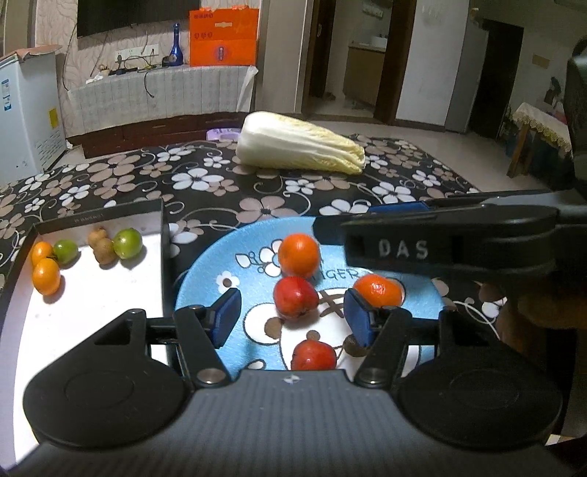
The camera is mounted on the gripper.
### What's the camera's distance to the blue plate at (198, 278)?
20.4 cm.

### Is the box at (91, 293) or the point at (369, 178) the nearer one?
The box at (91, 293).

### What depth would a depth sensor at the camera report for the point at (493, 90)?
270.6 cm.

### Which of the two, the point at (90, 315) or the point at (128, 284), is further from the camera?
The point at (128, 284).

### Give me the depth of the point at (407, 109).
246.2 cm.

